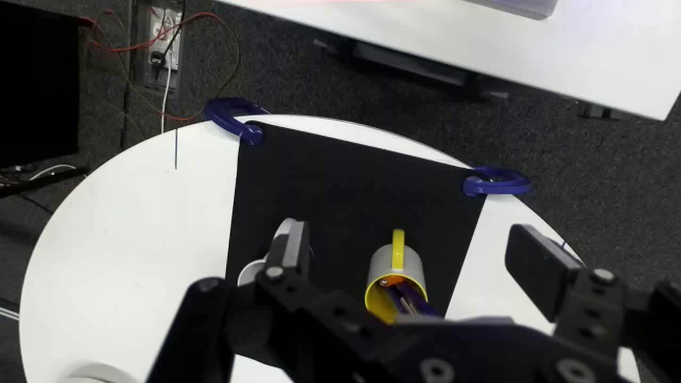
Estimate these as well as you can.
distance pixel (619,147) and pixel (331,67)
Measure in metres. Roughly is fine. Digits only. 1.0
distance pixel (455,194) and pixel (627,200)
Measure in metres. Roughly is fine. Digits only. 1.0
distance pixel (64,169) and pixel (213,85)
Measure in metres. Roughly is fine. Digits only. 0.9
